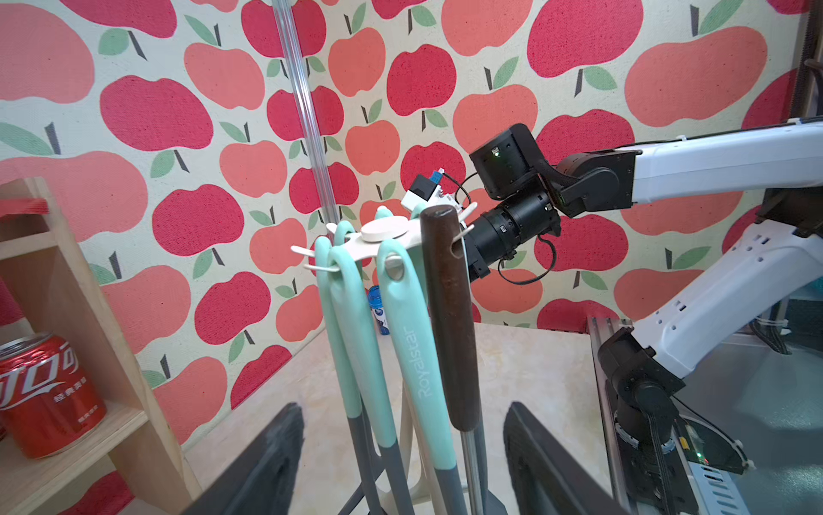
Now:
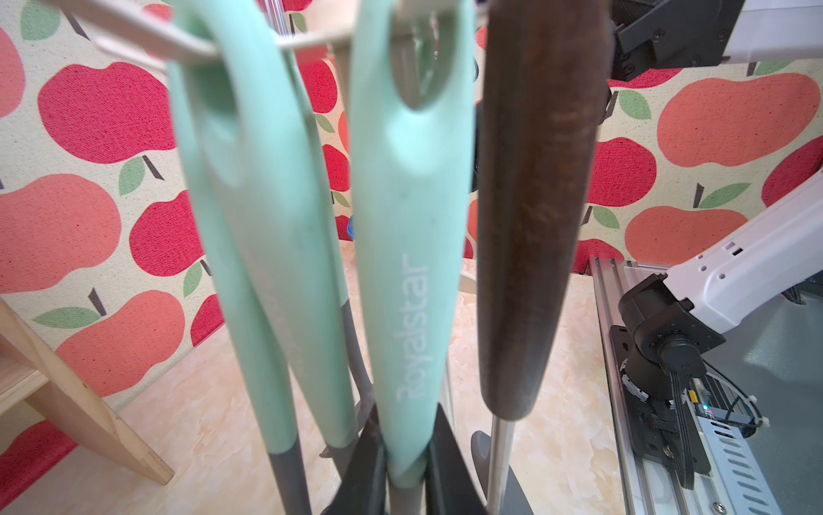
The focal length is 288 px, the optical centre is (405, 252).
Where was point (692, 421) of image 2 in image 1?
[680, 464]
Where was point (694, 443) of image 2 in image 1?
[679, 483]
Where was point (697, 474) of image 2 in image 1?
[684, 513]
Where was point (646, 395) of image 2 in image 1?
[636, 441]
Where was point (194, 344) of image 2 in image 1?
[233, 407]
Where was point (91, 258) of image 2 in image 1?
[167, 329]
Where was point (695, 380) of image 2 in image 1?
[687, 428]
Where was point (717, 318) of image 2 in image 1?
[676, 364]
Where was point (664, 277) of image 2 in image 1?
[631, 329]
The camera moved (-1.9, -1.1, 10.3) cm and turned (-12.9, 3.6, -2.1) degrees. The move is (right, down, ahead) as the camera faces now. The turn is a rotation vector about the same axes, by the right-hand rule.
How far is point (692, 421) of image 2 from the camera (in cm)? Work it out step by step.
In image 1: (680, 464)
Lens distortion: small, but non-square pixels can throw off triangulation
Depth ≈ 35.2 cm
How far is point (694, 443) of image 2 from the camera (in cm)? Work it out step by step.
In image 1: (679, 483)
Lens distortion: small, but non-square pixels can throw off triangulation
Depth ≈ 33.4 cm
